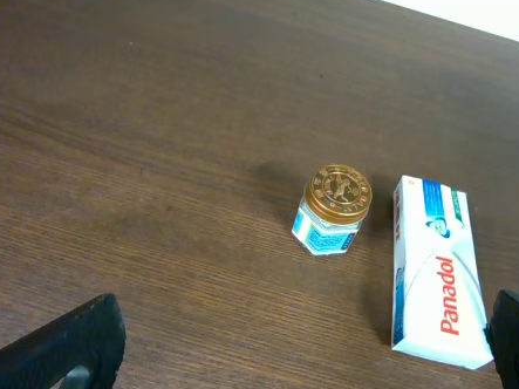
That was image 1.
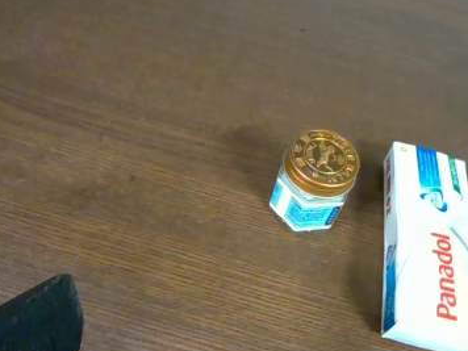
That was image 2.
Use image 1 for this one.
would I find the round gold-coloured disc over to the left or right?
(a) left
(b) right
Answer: (b)
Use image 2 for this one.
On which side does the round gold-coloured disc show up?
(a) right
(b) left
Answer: (a)
